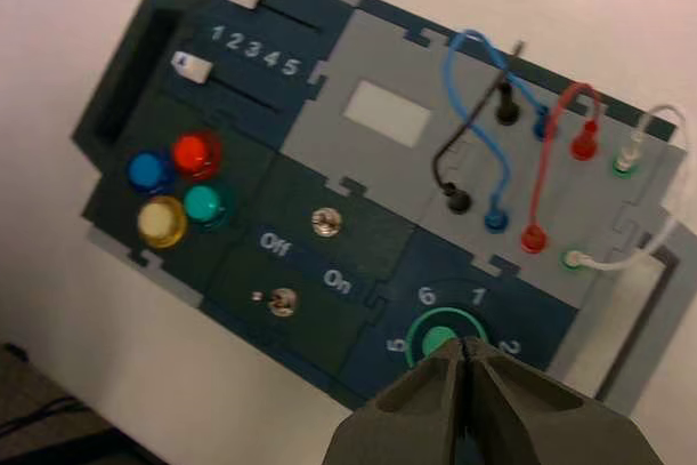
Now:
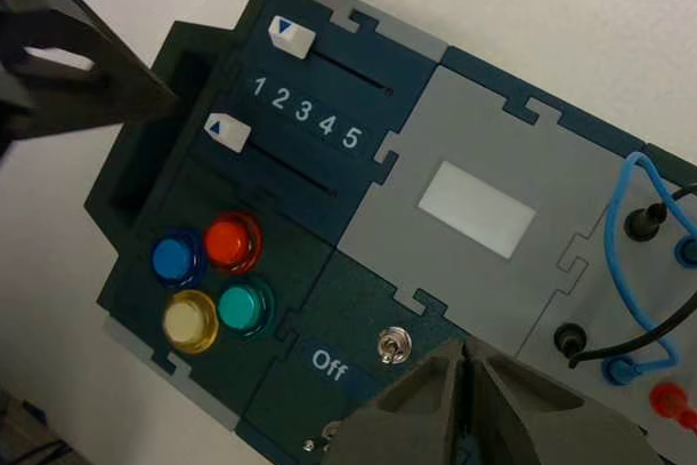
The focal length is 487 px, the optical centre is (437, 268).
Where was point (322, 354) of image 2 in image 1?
[269, 236]
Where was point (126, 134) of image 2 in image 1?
[109, 76]
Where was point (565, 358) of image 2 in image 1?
[456, 218]
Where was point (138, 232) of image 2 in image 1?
[117, 153]
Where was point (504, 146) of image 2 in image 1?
[406, 65]
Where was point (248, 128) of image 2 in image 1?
[209, 64]
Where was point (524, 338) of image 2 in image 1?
[426, 206]
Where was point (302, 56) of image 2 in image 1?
[252, 7]
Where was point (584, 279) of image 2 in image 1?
[468, 157]
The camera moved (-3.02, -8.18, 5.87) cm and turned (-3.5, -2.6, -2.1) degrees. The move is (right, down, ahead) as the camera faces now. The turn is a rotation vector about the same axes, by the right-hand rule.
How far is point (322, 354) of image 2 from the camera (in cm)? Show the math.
In image 1: (269, 236)
Lens distortion: small
Without the rotation = (269, 236) rotated by (3.5, 2.6, 2.1) degrees = (294, 201)
Disparity in y = 201 − 354 = -153 px
Pixels from centre = 201 − 268 = -67 px
Depth = (focal length × move down − pixels from centre × move ahead) ÷ disparity = (487 × (-8.18) − (-67) × 5.87) ÷ (-153) = (-3983.66 − (-393.29)) ÷ (-153) = -3590.37 ÷ (-153) = 23.5 cm
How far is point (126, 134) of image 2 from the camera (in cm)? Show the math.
In image 1: (109, 76)
Lens distortion: small
Without the rotation = (109, 76) rotated by (3.5, 2.6, 2.1) degrees = (140, 35)
Disparity in y = 35 − 134 = -99 px
Pixels from centre = 35 − 268 = -233 px
Depth = (focal length × move down − pixels from centre × move ahead) ÷ disparity = (487 × (-8.18) − (-233) × 5.87) ÷ (-99) = (-3983.66 − (-1367.71)) ÷ (-99) = -2615.95 ÷ (-99) = 26.4 cm
